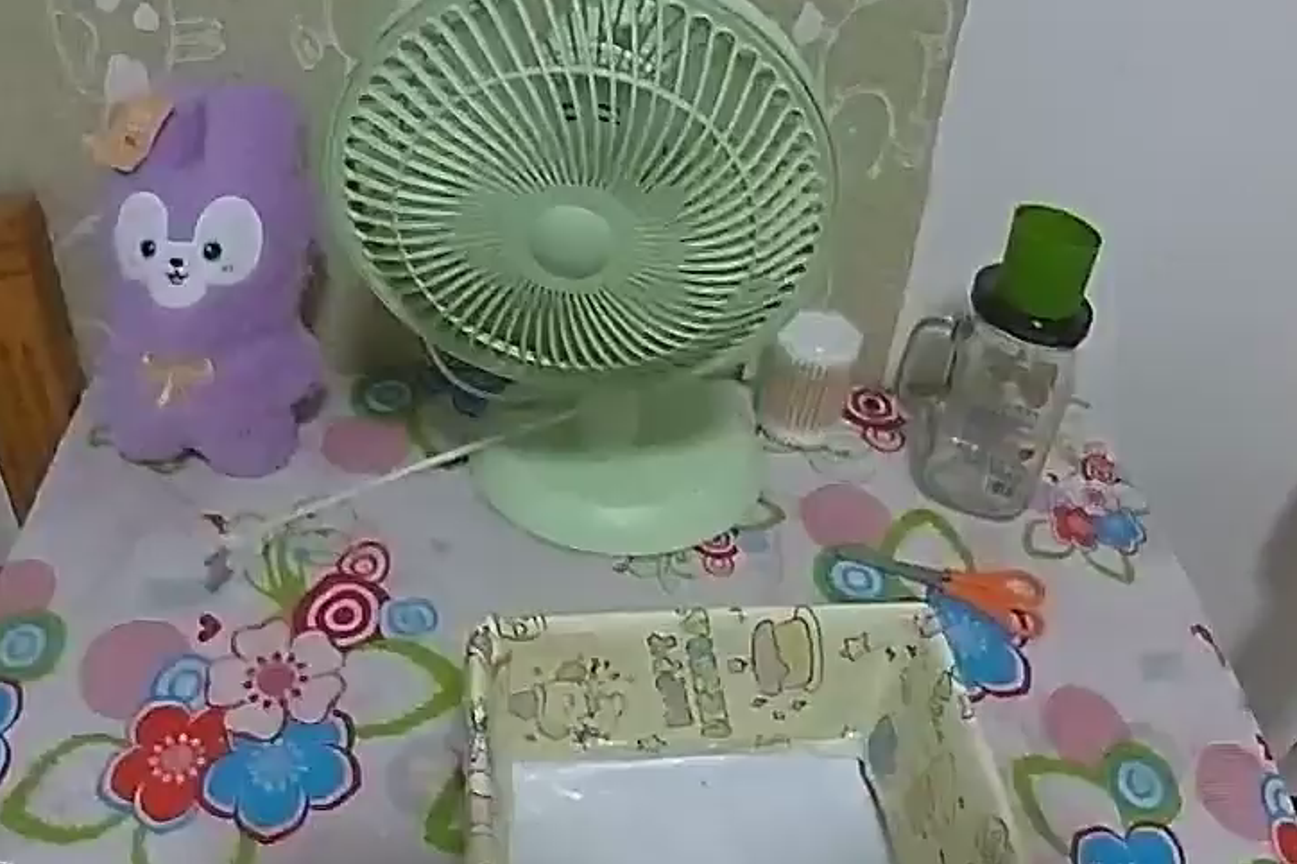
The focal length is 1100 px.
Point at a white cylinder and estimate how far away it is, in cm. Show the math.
Pixel: (814, 384)
Opposite edges: (784, 444), (828, 311)
Span in pixels = sqrt((828 - 784)**2 + (444 - 311)**2) = 140 px
Actual span ~ 8.9 cm
Distance = focal length * actual span / span in pixels = 1100 * 8.9 / 140 = 69.9 cm
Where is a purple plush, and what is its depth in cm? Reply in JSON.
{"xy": [199, 282], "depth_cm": 58.4}
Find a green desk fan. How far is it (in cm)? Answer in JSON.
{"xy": [584, 219], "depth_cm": 42.1}
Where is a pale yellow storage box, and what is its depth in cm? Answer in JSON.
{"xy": [970, 794], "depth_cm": 38.7}
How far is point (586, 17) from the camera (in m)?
0.376
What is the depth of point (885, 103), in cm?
60.0
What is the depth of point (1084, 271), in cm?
52.3
